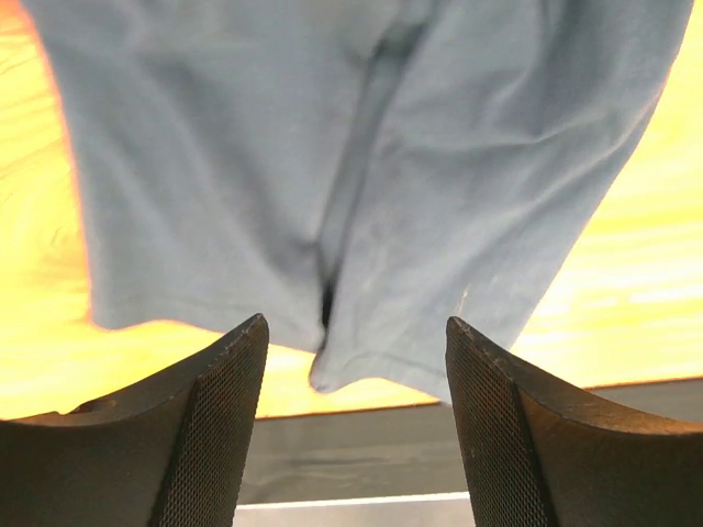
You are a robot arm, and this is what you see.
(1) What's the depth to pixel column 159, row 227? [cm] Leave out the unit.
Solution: 21.8
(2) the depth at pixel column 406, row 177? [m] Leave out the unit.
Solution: 0.194
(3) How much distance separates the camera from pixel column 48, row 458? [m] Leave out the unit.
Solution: 0.048
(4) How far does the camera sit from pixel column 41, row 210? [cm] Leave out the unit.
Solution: 21.6
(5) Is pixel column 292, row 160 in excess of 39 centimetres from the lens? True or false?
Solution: false
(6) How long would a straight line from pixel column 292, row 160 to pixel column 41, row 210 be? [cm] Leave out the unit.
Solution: 13.6
